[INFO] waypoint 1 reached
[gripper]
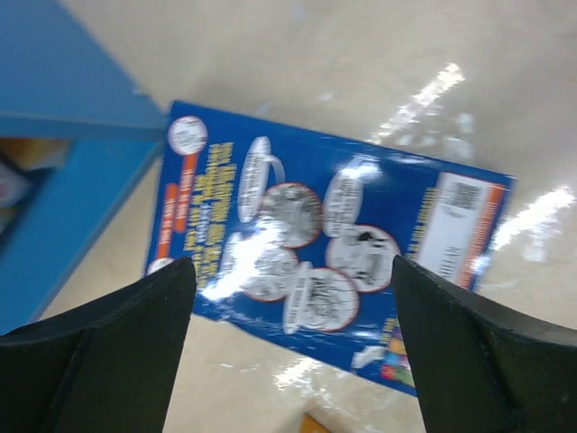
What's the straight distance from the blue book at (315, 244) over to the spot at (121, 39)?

Just about 194 mm.

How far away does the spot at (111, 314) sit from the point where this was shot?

Maybe 85 mm.

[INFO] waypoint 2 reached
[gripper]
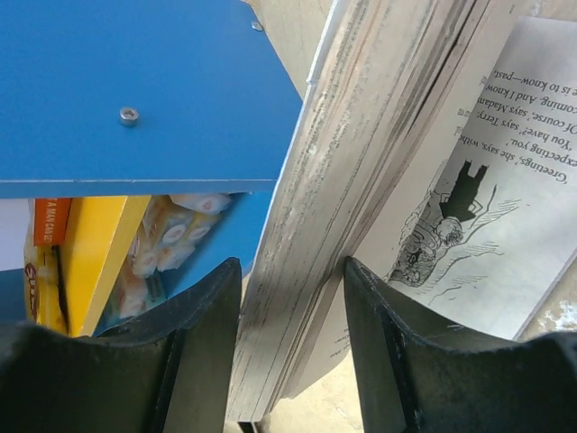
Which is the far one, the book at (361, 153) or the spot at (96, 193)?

The spot at (96, 193) is farther.

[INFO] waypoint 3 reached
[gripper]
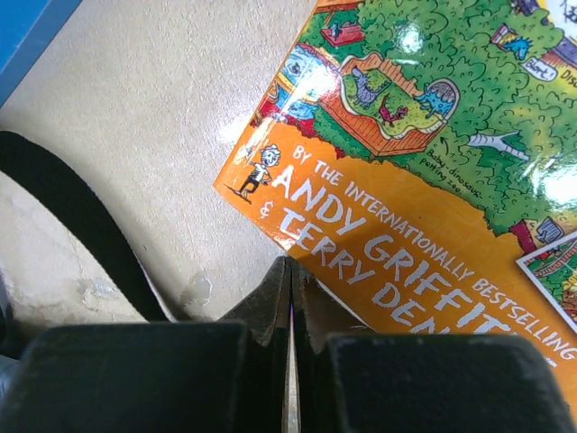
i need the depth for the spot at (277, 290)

About 103 mm from the camera.

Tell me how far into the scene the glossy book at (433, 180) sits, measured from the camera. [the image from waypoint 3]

Somewhere near 100 mm.

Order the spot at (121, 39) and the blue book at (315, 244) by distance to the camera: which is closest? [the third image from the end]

The blue book at (315, 244).

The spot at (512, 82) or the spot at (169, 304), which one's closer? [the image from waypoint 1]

The spot at (169, 304) is closer.

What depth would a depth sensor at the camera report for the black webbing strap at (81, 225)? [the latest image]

Roughly 174 mm.

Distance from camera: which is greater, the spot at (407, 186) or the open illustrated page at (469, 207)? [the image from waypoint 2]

Looks like the open illustrated page at (469, 207).

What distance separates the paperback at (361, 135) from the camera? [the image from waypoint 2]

About 114 mm.

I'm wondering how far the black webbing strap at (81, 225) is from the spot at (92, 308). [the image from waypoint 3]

Best guess: 90 mm.

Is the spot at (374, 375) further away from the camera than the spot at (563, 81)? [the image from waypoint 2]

No.

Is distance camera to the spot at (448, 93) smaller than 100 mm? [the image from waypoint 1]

No.

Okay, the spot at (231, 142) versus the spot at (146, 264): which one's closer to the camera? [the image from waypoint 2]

That would be the spot at (231, 142).

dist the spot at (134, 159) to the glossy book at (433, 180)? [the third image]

My estimate is 131 mm.

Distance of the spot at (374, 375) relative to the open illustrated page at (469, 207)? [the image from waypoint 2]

About 126 mm apart.

